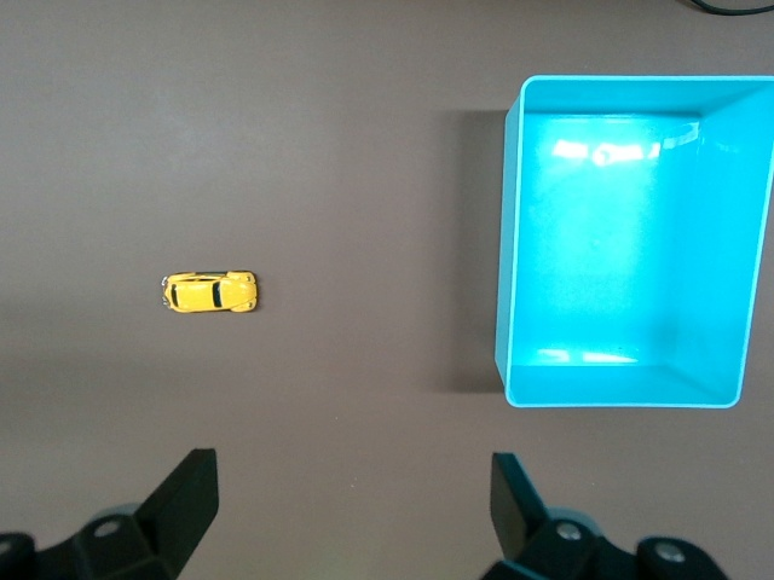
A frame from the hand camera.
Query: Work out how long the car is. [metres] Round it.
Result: 0.11 metres
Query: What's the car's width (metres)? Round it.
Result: 0.05 metres
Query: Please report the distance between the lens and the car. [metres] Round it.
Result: 0.53 metres
